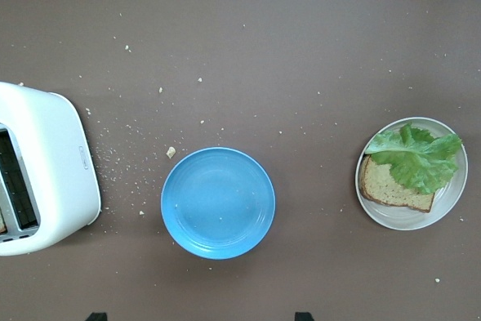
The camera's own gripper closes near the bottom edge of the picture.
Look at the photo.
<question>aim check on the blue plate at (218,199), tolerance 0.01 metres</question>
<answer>Nope</answer>
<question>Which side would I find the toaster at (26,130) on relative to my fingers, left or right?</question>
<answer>left</answer>
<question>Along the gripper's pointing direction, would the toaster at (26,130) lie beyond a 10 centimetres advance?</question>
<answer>Yep</answer>
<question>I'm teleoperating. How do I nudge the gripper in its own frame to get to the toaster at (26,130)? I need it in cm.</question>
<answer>23 left, 13 up and 23 forward</answer>
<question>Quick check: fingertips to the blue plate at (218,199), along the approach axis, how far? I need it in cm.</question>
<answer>40</answer>
